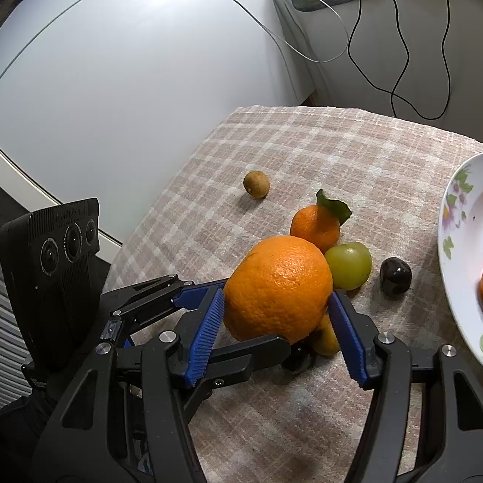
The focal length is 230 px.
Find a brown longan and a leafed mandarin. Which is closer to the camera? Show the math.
Brown longan: pixel (256, 184), depth ≈ 22.5 cm
Leafed mandarin: pixel (315, 227), depth ≈ 15.7 cm
Compare the depths: 15.7 < 22.5
Answer: leafed mandarin
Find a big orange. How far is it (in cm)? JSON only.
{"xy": [278, 288], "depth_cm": 10.6}
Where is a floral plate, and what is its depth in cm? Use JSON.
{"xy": [458, 297], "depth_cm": 9.5}
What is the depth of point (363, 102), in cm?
48.0
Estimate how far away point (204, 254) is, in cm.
23.2
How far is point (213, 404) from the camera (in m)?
0.145
